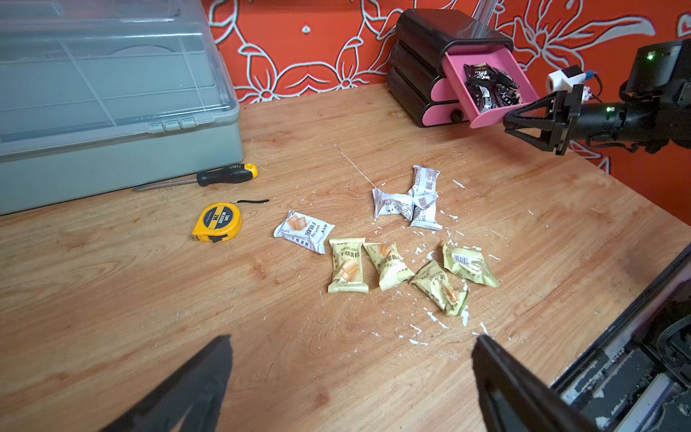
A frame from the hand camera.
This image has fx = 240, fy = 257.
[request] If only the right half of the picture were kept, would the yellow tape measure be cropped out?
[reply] yes
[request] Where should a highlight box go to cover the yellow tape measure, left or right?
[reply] left
